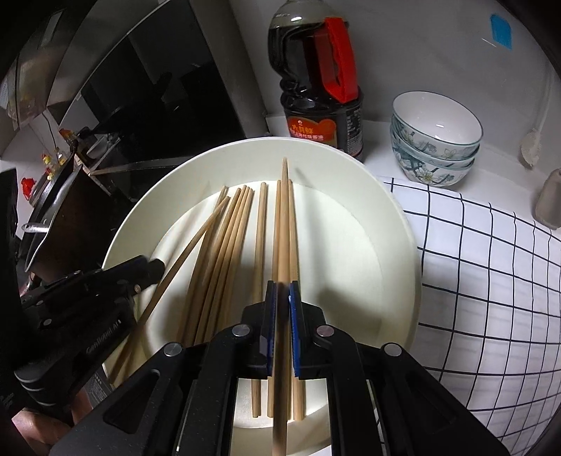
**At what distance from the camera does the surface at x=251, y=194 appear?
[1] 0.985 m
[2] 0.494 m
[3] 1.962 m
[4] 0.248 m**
[4]

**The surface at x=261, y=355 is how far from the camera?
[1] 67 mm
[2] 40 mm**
[1]

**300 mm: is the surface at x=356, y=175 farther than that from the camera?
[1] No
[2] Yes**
[1]

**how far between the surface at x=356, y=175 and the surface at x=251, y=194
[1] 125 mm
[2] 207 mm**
[1]

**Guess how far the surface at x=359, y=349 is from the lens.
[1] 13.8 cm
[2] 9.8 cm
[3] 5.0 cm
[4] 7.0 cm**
[4]

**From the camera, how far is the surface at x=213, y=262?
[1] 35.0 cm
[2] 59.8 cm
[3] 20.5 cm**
[3]

